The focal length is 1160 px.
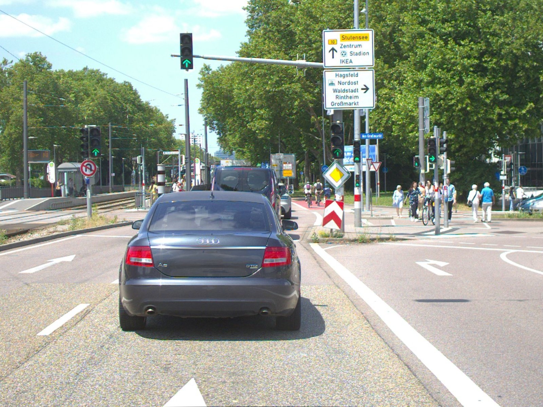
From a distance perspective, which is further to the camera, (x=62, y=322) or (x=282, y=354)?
(x=62, y=322)

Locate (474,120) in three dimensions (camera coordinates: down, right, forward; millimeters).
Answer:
(-5359, 13126, 75463)

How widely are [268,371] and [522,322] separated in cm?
448

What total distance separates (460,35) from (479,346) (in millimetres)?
68509

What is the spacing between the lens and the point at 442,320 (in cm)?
1296

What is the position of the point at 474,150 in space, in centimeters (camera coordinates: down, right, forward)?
(-348, 1324, 7611)

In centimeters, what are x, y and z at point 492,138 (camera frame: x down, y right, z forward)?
(-439, 1508, 7956)

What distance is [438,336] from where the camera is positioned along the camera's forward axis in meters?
11.5

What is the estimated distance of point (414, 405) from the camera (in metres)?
8.03

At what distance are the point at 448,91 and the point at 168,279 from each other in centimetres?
6479

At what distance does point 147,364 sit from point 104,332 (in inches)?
83.9

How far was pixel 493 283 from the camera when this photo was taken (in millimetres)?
18044

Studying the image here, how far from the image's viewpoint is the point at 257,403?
26.8 feet

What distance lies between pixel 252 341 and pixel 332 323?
5.92 feet

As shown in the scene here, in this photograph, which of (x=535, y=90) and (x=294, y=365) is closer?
(x=294, y=365)

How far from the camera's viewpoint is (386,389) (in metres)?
8.70

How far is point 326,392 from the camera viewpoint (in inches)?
333

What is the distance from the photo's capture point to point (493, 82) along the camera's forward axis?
7377 cm

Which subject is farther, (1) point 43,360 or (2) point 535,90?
(2) point 535,90

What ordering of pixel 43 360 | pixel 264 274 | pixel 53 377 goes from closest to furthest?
pixel 53 377 < pixel 43 360 < pixel 264 274

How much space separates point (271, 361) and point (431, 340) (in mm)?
2041

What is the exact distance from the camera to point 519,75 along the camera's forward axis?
75094mm

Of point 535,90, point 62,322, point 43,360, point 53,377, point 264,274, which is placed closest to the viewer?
point 53,377
